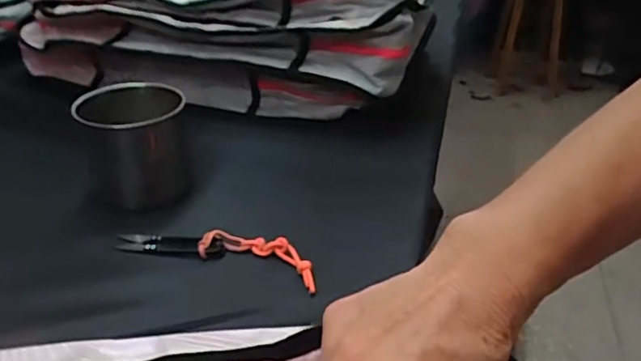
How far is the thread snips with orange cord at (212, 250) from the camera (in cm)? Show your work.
Opposite edges: (118, 236), (315, 282)
Real size ≈ 17.4 cm
Size in pixels = √((315 - 118)² + (282 - 236)²) = 202 px
Focal length ≈ 580 px
Depth = focal length · real size / size in pixels = 580 · 17.4 / 202 = 50.0 cm
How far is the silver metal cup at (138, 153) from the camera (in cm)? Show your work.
Opposite edges: (131, 82), (131, 210)
Real size ≈ 12.9 cm
Size in pixels = 210 - 82 = 128 px
Depth = focal length · real size / size in pixels = 580 · 12.9 / 128 = 58.5 cm
